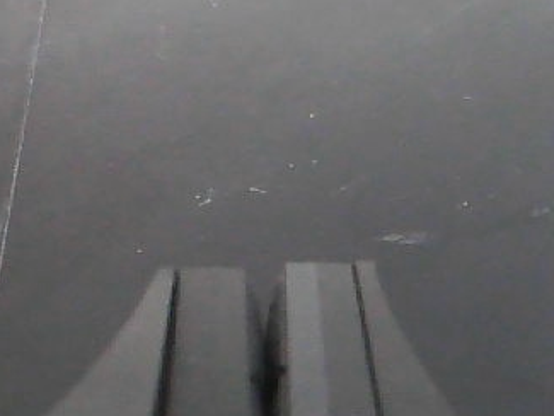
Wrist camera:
Point (65, 338) lies at roughly 30 centimeters from the camera.
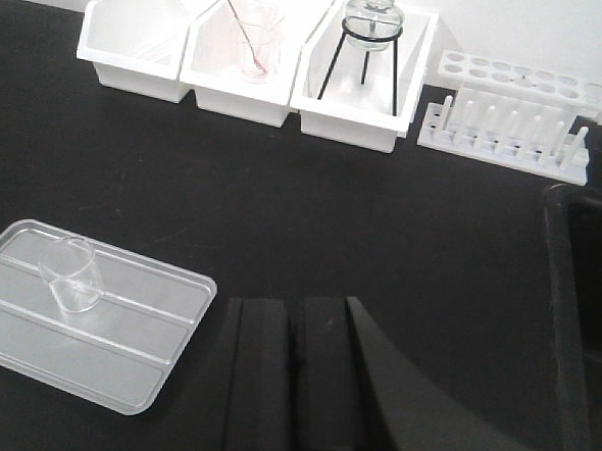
Point (325, 134) lies at roughly 69 centimeters from the camera.
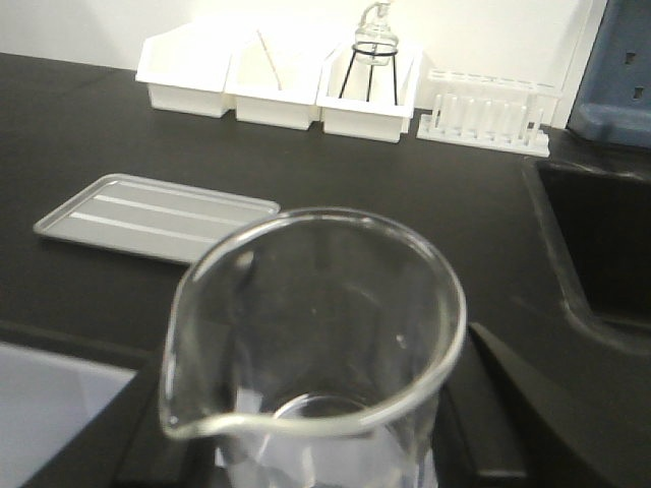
The tray located at (154, 218) lies at roughly 59 centimeters from the camera.
